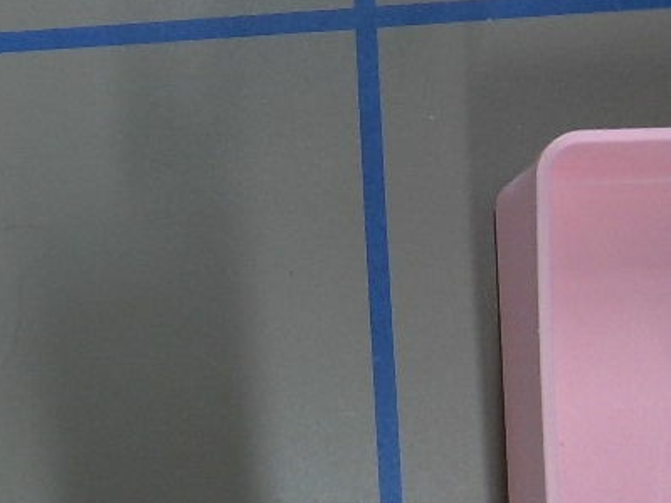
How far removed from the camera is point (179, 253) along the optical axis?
14.23 inches

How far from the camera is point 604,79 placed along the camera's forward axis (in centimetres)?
36.5

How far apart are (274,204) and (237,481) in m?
0.13

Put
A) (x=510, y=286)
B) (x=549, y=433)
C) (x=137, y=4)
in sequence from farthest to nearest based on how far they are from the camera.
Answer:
1. (x=137, y=4)
2. (x=510, y=286)
3. (x=549, y=433)

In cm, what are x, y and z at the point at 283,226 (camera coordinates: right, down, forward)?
(-2.4, -1.2, 36.2)

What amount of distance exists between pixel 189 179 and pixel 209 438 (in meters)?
0.12

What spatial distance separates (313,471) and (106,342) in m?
0.11

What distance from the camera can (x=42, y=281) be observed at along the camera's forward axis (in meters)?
0.36

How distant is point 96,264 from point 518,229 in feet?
0.63

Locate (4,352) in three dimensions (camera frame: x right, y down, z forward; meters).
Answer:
(-0.157, 0.048, 0.359)

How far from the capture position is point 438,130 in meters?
0.36

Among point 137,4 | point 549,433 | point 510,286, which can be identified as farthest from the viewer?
point 137,4

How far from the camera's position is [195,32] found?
36.0cm

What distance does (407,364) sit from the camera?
365mm

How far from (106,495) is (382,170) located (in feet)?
0.65

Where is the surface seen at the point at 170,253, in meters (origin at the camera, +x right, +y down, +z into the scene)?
(-0.077, 0.001, 0.361)

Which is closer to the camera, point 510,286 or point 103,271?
point 510,286

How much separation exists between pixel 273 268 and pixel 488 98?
0.416 ft

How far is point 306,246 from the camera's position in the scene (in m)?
0.36

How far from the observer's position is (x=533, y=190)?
0.27 meters

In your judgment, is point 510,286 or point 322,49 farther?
point 322,49

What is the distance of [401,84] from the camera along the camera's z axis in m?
0.36

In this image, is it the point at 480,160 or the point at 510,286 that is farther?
the point at 480,160
